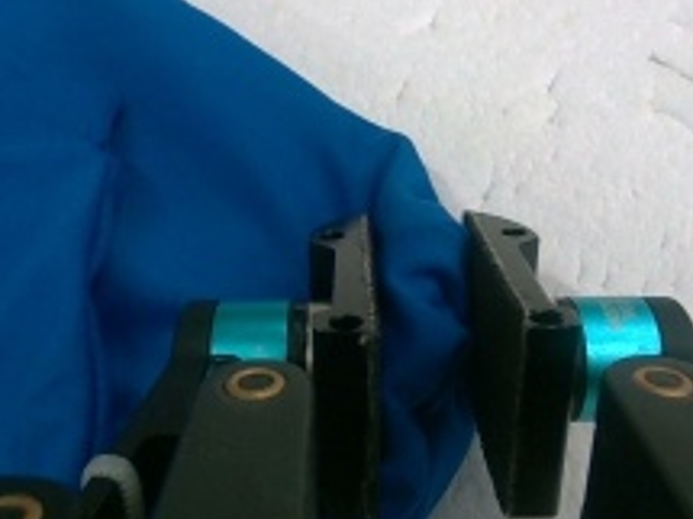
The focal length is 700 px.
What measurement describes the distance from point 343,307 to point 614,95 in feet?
0.257

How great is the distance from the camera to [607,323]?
0.081m

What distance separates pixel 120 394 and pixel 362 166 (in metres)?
0.051

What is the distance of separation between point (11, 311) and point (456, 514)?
74 millimetres

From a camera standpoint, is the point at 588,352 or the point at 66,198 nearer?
the point at 588,352

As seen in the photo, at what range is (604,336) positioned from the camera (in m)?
0.080

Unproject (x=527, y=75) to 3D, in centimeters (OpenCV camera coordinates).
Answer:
(3.5, -3.5, 13.5)

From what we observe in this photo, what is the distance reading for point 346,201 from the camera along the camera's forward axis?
0.112m

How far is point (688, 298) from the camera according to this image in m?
0.111

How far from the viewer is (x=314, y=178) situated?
0.116 meters

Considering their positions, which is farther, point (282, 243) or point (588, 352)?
point (282, 243)

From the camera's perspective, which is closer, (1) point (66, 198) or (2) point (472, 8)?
(1) point (66, 198)

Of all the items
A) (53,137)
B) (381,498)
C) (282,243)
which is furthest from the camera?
(53,137)

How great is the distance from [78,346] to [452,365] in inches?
2.17

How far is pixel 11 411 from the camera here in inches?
4.00

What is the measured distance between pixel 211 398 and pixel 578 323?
4.0cm

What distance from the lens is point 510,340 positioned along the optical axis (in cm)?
8.1

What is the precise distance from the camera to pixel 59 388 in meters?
0.102

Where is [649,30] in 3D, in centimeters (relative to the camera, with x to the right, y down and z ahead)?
(5.8, -4.4, 13.6)

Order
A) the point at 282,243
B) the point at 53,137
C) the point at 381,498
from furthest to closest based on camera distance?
1. the point at 53,137
2. the point at 282,243
3. the point at 381,498

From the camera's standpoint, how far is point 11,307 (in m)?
0.110

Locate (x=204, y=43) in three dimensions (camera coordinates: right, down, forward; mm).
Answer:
(-27, -41, 134)

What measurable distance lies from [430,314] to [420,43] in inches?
2.71
